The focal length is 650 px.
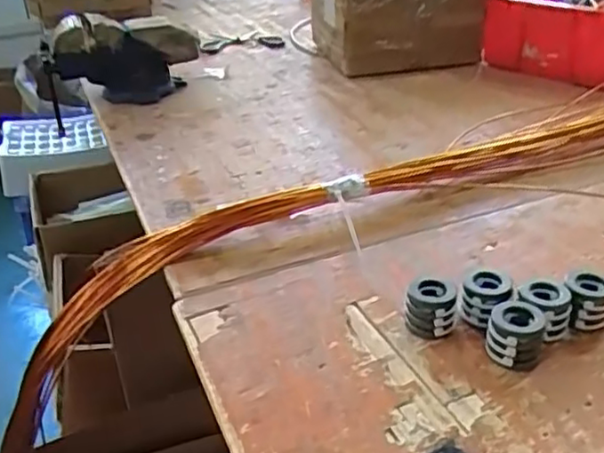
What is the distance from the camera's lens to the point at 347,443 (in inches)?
20.17

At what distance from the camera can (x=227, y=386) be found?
571 millimetres

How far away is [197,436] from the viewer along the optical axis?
1.071m

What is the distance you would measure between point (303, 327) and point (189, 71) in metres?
0.943

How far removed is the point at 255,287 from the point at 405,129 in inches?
18.45

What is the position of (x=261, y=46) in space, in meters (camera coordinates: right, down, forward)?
(-0.103, -0.464, 1.657)

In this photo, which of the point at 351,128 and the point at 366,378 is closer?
the point at 366,378

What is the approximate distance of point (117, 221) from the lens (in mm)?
1260

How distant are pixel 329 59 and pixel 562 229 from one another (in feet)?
3.182

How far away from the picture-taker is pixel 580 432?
51.2 centimetres

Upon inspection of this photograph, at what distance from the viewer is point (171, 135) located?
47.10 inches

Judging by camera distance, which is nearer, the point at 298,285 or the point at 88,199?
the point at 298,285

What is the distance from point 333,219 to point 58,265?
2.223ft

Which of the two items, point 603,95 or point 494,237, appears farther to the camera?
point 603,95

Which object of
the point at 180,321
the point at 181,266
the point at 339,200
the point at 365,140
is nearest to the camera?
the point at 180,321

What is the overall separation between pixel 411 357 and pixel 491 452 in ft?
0.403

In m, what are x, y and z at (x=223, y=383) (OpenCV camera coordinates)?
(-0.069, 0.138, 0.572)

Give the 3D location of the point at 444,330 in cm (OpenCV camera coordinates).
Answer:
(13.5, 9.9, 61.0)

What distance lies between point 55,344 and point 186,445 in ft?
1.182

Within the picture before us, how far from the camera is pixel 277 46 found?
166.9 centimetres

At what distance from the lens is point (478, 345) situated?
60.5 cm

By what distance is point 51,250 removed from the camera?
4.209 ft

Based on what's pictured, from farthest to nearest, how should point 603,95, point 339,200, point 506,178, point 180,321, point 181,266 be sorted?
point 603,95
point 506,178
point 339,200
point 181,266
point 180,321
